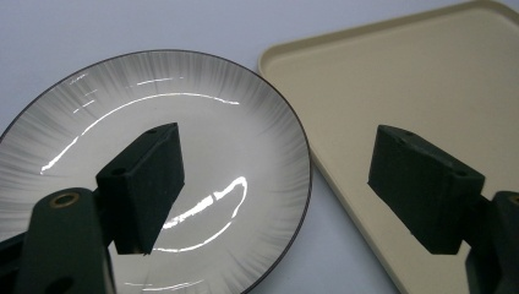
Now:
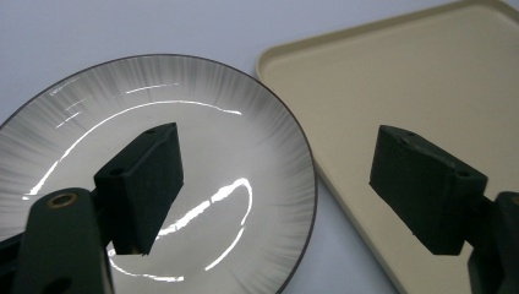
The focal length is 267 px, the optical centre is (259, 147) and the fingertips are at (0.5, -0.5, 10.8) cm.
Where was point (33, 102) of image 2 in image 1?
[49, 92]
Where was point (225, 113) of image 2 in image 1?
[228, 104]
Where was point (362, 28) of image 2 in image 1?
[364, 29]
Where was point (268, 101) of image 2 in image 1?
[268, 94]
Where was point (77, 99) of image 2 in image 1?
[90, 90]
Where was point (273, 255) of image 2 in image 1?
[267, 236]
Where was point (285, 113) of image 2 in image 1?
[284, 106]
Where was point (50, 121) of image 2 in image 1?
[65, 109]
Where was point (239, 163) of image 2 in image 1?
[239, 155]
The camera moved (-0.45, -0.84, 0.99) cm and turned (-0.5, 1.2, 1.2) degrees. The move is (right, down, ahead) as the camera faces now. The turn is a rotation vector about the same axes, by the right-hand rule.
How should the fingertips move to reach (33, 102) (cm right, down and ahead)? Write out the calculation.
Same point in image 1: (49, 92)
Lens distortion: small
Without the rotation = (49, 92) rotated by (0.5, -1.2, -1.2) degrees = (38, 93)
Parallax in y = 93 - 102 = -9 px, too small to triangulate
Estimated depth ~ 15.7 cm
Right of the camera ~ -13.5 cm
Down from the camera ~ -2.7 cm
Offset = (right, down, depth) - fingertips = (-13.5, -2.7, 15.7) - (0.5, -0.5, 10.8) = (-14.0, -2.2, 4.9) cm
Between the fingers? no
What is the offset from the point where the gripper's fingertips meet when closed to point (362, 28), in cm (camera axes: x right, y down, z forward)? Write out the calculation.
Same point in image 1: (364, 29)
Lens distortion: small
Without the rotation = (364, 29) rotated by (0.5, -1.2, -1.2) degrees = (355, 25)
Parallax in x = 355 - 362 = -7 px, too small to triangulate
Estimated depth ~ 28.5 cm
Right of the camera = (x - centre x) * depth / focal length = (362 - 259) * 28.5 / 267 = 11.0 cm
Down from the camera = (y - centre y) * depth / focal length = (28 - 147) * 28.5 / 267 = -12.7 cm
Offset = (right, down, depth) - fingertips = (11.0, -12.7, 28.5) - (0.5, -0.5, 10.8) = (10.5, -12.2, 17.7) cm
Between the fingers? no
